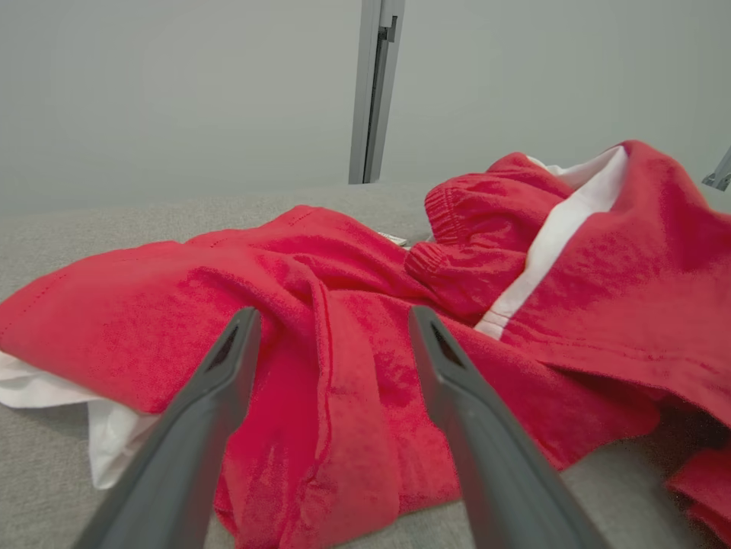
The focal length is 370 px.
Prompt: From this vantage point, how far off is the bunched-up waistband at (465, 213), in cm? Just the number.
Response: 21

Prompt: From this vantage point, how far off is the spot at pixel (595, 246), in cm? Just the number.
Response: 17

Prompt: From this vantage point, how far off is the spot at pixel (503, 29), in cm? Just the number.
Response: 65

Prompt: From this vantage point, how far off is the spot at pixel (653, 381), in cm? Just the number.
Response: 13

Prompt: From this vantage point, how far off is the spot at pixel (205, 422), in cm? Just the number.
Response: 7

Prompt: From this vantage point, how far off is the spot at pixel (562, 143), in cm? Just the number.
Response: 83

